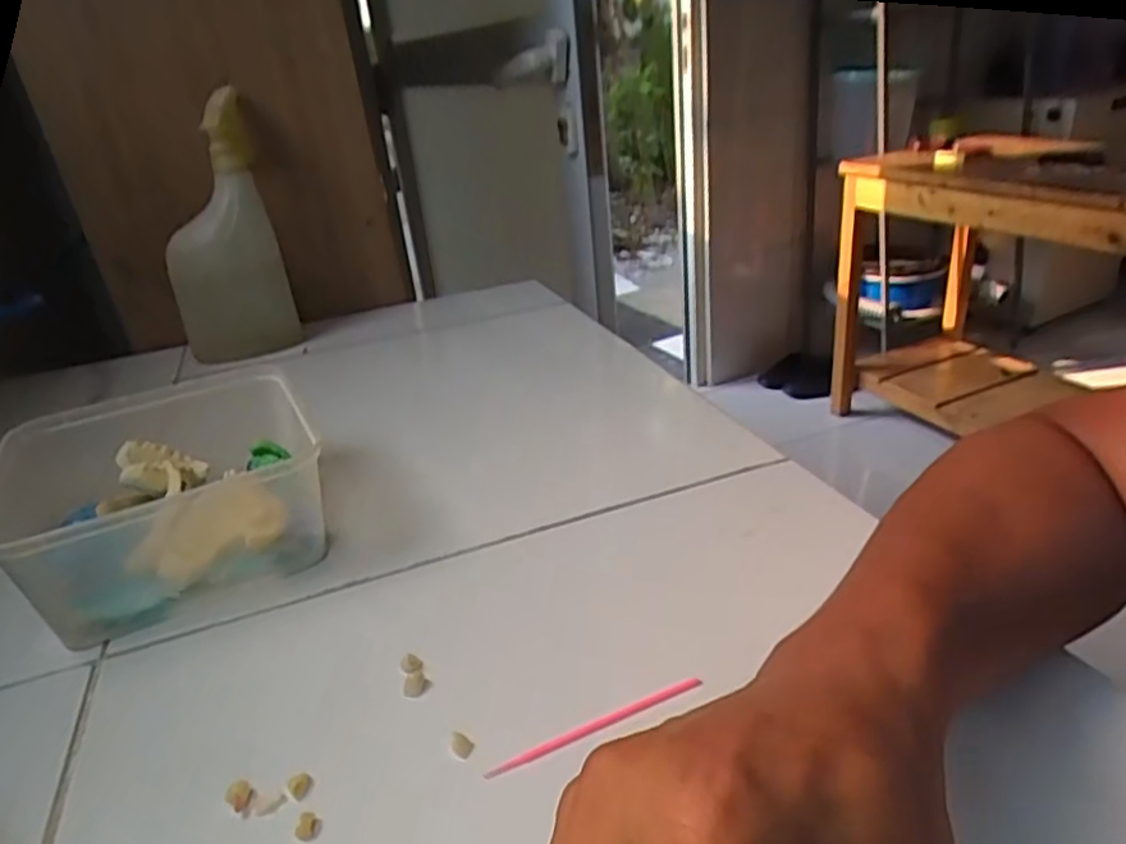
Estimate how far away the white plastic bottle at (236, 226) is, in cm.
71.9
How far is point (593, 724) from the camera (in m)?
0.30
